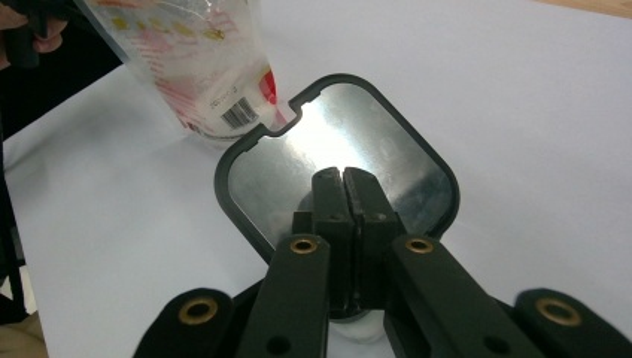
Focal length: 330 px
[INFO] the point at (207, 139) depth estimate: 0.285 m
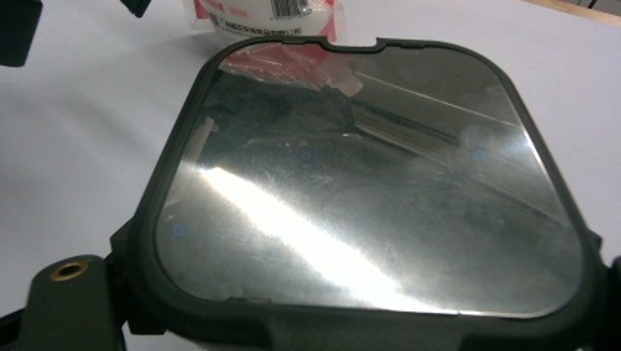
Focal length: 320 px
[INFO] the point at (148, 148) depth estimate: 0.178 m
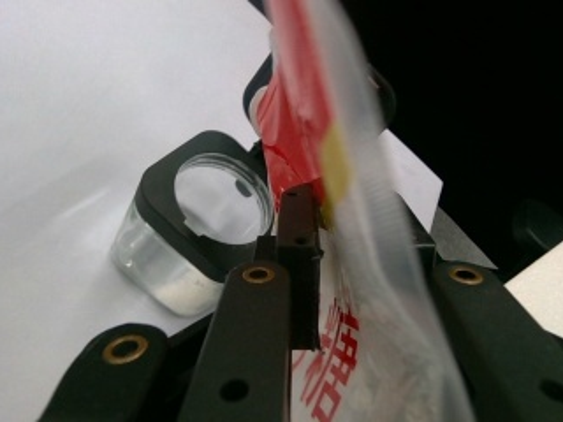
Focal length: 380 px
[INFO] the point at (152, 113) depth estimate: 0.312 m
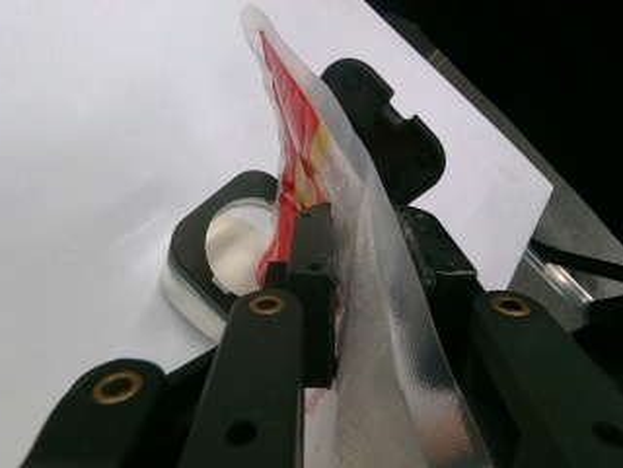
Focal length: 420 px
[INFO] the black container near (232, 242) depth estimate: 0.304 m
